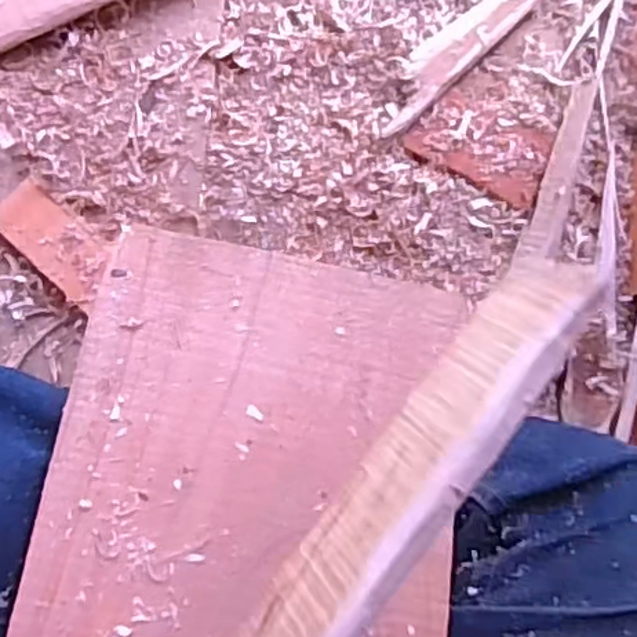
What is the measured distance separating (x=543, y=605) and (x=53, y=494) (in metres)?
0.240

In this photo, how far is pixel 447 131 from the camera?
24.19 inches

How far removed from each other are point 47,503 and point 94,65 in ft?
1.125

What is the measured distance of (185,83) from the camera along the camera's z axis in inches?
22.80

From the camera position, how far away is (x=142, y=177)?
57.0 centimetres

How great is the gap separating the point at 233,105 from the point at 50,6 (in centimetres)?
14.9

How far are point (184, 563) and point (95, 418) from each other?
79 millimetres

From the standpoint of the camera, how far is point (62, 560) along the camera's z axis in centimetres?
36.0

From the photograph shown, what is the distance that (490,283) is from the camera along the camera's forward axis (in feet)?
2.014

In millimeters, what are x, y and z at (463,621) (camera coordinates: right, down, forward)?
(70, 147, 407)

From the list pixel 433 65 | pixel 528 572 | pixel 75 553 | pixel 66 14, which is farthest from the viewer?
pixel 433 65

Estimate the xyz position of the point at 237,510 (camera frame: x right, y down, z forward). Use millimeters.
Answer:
(-39, 92, 387)

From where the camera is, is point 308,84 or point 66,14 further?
point 308,84

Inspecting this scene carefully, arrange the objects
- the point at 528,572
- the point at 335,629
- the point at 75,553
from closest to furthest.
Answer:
the point at 335,629 < the point at 75,553 < the point at 528,572

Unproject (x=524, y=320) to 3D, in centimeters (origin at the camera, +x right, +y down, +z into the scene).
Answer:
(5.6, 0.0, 22.6)

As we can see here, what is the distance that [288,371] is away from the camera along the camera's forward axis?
0.414 m

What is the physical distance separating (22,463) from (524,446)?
0.864ft

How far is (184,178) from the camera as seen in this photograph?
57.3cm

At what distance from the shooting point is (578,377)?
60.8 centimetres

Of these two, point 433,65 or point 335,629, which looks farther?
point 433,65

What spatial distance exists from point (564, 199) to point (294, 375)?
0.995 ft

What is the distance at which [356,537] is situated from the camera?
0.226 meters

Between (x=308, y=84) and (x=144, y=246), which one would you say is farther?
(x=308, y=84)
